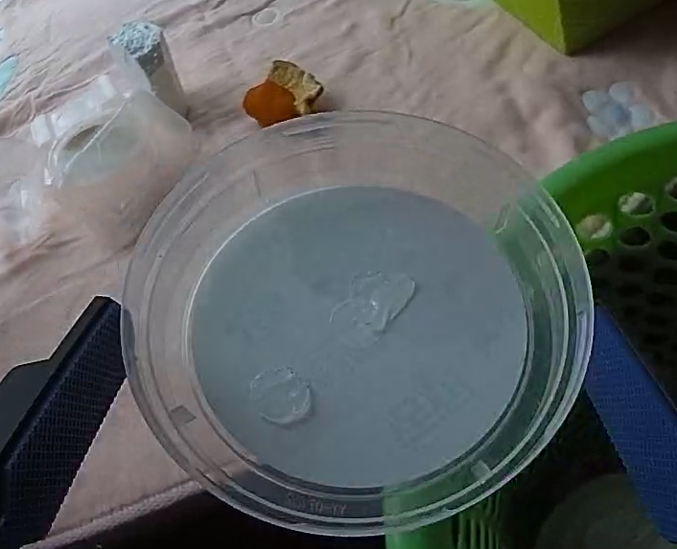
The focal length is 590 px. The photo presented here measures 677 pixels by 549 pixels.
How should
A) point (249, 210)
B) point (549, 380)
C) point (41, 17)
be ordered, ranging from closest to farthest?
point (549, 380), point (249, 210), point (41, 17)

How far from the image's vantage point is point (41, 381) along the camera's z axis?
0.293ft

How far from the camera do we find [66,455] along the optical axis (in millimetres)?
91

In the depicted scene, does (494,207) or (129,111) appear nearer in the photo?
(494,207)

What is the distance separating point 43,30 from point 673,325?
64.0cm

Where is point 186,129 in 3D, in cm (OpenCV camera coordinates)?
(-9.2, -8.4, 33.8)

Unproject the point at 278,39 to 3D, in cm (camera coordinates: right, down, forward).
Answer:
(-4.5, -17.0, 40.6)

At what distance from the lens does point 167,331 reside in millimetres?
126

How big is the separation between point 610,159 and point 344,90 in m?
0.184

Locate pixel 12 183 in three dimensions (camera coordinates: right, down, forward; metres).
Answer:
(-0.246, -0.057, 0.395)

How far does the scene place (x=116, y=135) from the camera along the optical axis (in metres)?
0.320

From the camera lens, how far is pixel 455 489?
11.2cm

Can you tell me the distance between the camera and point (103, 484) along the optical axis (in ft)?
0.799

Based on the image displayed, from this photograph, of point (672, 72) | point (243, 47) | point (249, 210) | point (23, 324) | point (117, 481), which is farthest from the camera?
point (243, 47)

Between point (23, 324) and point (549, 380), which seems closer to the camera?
point (549, 380)

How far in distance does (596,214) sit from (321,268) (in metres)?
0.154

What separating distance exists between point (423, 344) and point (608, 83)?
9.83 inches

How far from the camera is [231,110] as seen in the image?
370 millimetres

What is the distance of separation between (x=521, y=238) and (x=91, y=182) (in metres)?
0.272

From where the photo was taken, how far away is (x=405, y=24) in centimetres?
37.5

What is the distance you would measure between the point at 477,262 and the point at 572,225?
0.118 metres

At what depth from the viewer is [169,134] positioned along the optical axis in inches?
13.12

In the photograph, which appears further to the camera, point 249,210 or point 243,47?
point 243,47
